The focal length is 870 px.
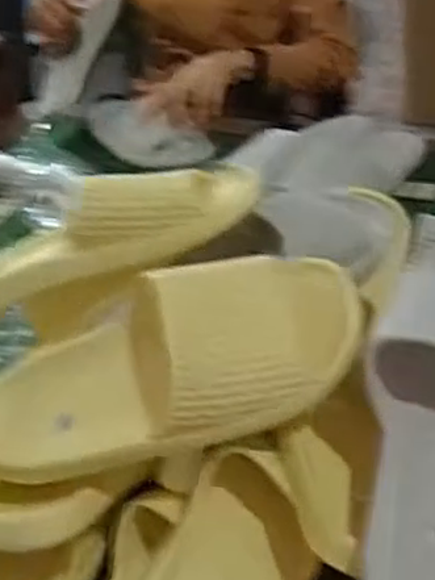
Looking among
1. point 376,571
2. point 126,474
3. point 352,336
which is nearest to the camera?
point 376,571

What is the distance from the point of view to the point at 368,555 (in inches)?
19.97

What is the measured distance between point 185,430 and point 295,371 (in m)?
0.077

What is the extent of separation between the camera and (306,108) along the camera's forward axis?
1.352 m

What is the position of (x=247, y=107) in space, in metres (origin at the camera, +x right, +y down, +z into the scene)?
(0.047, -0.279, 1.309)

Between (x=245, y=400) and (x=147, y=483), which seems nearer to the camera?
(x=245, y=400)

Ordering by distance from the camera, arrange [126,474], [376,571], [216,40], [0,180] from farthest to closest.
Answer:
[216,40]
[0,180]
[126,474]
[376,571]

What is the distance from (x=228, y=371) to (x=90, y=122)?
0.776 metres

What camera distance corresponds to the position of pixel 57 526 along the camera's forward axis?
570 mm

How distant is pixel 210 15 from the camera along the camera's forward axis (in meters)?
1.278

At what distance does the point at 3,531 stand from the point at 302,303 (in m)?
0.234

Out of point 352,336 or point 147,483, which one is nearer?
point 352,336

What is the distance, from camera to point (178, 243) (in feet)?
1.979

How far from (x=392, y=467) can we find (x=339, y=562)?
0.208 feet

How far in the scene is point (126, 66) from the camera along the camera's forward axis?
1476mm

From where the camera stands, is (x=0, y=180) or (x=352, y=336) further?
(x=0, y=180)

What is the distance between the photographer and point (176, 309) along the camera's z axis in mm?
534

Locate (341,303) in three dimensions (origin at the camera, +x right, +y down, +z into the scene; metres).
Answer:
(0.080, 0.008, 0.554)

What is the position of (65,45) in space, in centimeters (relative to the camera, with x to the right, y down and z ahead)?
(-21.6, -35.0, 124.6)

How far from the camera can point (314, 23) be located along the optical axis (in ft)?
4.082

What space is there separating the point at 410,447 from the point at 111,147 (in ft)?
2.547

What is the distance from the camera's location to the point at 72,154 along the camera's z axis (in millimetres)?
1173

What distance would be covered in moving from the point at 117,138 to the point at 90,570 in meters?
0.698
